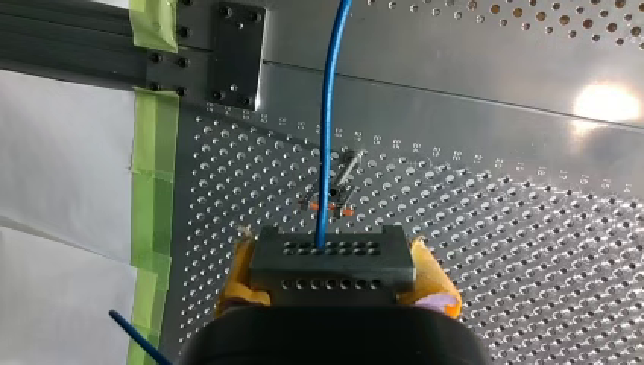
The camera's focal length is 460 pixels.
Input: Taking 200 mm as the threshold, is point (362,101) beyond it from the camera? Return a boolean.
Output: True
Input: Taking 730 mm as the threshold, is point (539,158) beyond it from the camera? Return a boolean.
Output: False
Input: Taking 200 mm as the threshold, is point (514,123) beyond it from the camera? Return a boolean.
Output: True
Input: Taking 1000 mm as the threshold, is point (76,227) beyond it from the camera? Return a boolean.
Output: False
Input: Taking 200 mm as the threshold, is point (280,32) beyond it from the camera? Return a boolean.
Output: True
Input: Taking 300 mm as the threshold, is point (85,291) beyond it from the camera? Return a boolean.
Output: True
